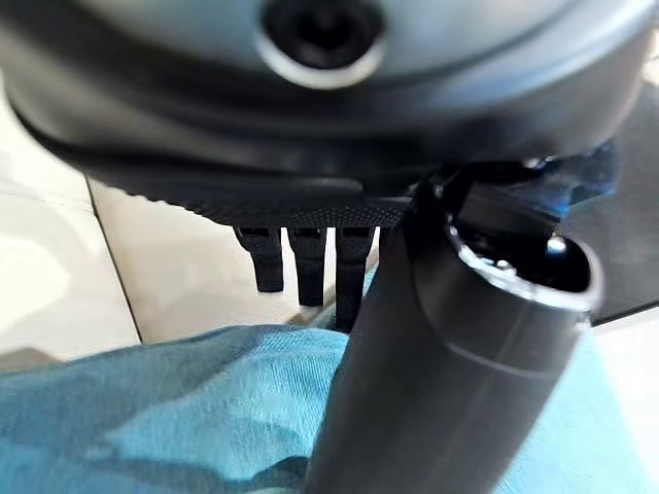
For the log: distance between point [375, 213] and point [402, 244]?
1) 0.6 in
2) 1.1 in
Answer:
1)
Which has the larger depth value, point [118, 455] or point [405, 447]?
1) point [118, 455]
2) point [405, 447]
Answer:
1)
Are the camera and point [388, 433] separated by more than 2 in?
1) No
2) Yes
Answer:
2)
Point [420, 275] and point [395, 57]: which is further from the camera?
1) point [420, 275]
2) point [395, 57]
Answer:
1)
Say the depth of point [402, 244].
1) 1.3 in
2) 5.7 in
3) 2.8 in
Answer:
3)
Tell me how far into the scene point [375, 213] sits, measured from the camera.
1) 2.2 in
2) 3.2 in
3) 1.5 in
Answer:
2)
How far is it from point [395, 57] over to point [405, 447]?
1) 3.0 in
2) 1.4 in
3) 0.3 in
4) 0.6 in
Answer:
1)
